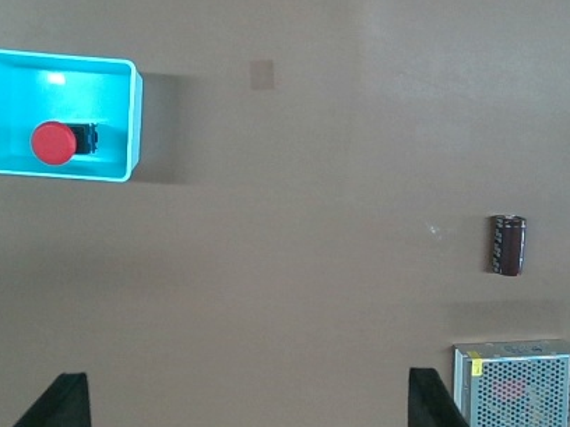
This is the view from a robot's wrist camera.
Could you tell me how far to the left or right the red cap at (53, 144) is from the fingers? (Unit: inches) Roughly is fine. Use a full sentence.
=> The side-to-side move that centers the gripper on the red cap at (53, 144) is 8 inches left.
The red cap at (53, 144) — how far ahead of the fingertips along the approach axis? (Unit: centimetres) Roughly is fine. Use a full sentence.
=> Projected onto the approach axis, the distance from the fingertips to the red cap at (53, 144) comes to 31 centimetres.
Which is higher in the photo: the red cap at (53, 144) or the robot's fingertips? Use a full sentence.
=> In the photo, the red cap at (53, 144) appears higher than the robot's fingertips.
